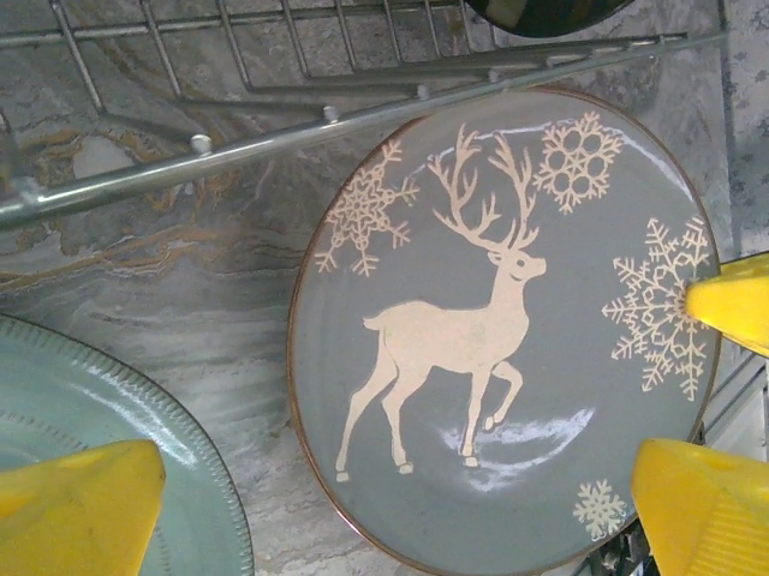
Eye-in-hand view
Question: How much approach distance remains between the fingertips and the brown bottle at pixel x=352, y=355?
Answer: not in frame

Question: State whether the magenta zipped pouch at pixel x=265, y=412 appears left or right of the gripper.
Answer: no magenta zipped pouch in this image

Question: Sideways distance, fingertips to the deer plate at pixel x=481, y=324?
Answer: 3.7 cm to the right

